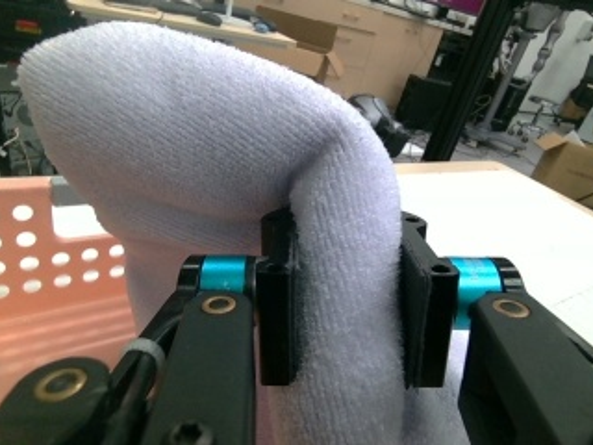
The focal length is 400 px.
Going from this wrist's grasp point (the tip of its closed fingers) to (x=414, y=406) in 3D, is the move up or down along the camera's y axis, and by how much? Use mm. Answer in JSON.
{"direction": "down", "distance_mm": 32}

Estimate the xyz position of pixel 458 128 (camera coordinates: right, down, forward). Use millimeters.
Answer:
(627, -363, 1547)

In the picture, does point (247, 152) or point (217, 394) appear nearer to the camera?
point (217, 394)

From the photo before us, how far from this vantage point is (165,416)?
0.048 m

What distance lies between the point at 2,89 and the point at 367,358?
1601 mm

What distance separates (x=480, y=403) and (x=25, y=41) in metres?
2.727

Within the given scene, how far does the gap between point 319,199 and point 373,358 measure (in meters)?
0.034

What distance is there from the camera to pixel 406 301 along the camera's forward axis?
0.275 feet

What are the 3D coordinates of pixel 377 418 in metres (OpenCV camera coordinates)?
(0.016, 0.038, 0.079)

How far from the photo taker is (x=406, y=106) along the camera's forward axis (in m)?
3.120

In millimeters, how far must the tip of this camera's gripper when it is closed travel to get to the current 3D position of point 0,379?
200

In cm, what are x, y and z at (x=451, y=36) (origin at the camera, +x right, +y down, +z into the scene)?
(131.0, -157.9, 337.5)

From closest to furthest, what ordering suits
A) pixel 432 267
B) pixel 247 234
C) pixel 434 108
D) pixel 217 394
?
pixel 217 394 → pixel 432 267 → pixel 247 234 → pixel 434 108

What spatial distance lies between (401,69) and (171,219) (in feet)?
11.598

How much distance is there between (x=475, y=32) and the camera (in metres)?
1.396

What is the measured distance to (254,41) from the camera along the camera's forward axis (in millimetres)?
1513

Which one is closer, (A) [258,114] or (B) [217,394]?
(B) [217,394]

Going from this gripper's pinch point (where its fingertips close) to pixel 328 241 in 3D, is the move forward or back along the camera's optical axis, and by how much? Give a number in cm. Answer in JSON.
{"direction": "back", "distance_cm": 3.0}

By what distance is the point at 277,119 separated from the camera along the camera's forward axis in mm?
85

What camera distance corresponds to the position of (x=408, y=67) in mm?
3307

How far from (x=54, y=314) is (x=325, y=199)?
228 millimetres

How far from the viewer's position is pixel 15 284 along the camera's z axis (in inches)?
8.86

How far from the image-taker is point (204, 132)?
8.9 cm

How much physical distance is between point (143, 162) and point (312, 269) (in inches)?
1.71

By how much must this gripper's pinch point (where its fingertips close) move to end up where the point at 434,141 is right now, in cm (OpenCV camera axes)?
(54.2, -33.1, 149.0)

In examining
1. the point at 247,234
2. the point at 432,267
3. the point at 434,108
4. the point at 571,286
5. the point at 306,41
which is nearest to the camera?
the point at 432,267

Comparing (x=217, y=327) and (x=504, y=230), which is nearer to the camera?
(x=217, y=327)
